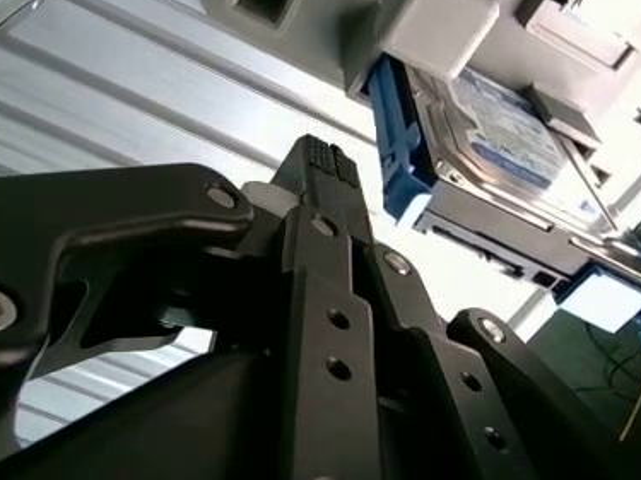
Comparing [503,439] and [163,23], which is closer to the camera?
[503,439]

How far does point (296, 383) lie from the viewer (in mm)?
79

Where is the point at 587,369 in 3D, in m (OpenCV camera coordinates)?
(0.626, 0.306, 1.630)

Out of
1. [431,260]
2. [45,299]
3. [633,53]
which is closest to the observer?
[45,299]

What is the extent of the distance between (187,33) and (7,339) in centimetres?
30.9

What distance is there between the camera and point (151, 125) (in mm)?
379

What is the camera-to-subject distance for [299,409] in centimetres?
7.5

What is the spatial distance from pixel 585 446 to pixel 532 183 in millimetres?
170

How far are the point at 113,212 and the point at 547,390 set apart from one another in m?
0.074

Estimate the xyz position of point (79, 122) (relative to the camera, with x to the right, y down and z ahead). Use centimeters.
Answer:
(-13.8, -6.7, 37.7)

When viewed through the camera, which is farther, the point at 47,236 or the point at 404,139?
the point at 404,139

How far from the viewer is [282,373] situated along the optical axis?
0.082 m

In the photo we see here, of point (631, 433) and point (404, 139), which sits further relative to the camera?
point (631, 433)

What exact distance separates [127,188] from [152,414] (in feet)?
0.130

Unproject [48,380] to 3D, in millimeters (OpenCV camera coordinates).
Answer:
(-205, 106, 497)

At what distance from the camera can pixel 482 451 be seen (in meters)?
0.083

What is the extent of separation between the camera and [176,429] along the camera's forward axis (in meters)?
0.074

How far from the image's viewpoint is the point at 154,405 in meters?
0.075

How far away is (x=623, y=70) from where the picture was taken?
347mm

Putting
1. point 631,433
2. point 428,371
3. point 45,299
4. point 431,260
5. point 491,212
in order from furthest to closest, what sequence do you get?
point 631,433 > point 431,260 > point 491,212 > point 428,371 > point 45,299

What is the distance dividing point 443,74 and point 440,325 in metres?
0.120

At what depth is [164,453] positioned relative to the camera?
0.070 m
